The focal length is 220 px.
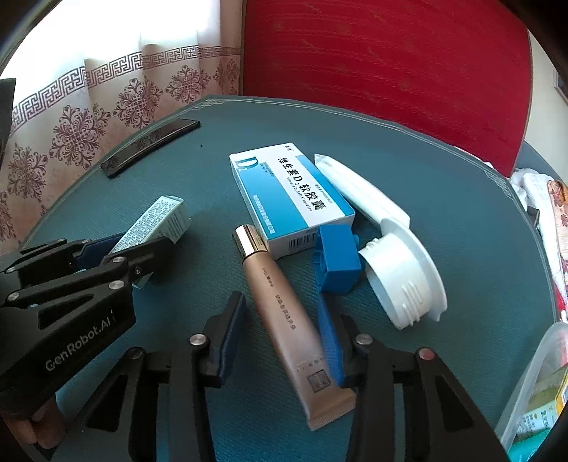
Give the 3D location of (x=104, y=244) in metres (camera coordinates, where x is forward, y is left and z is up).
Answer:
(0.111, 0.115, 0.000)

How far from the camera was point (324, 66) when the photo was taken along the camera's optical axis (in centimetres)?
76.0

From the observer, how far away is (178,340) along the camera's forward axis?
0.107 metres

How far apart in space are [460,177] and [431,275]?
0.946ft

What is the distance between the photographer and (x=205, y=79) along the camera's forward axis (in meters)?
0.621

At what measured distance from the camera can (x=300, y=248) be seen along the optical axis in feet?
0.482

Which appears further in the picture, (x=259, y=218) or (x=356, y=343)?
(x=259, y=218)

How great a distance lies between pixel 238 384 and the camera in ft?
0.309

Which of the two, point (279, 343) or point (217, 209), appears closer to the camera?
point (279, 343)

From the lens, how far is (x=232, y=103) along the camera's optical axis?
1.317ft

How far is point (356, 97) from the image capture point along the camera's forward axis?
0.825 meters

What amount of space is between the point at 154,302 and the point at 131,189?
0.508ft

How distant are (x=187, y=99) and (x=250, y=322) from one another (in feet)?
2.451

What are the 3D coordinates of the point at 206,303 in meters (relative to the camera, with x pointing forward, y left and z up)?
(0.124, 0.044, -0.036)

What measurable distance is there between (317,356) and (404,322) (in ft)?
0.154

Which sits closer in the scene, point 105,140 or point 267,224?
point 267,224

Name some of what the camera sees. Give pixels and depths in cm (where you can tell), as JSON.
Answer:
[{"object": "clear plastic container", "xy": [529, 387]}, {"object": "rose-gold cosmetic tube", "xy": [284, 312], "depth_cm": 10.7}, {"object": "wide cap", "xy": [391, 248], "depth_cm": 9.3}, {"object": "blue block", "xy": [337, 259], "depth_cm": 11.0}, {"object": "black phone", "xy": [149, 148], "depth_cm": 25.3}]

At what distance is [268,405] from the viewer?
8.7cm
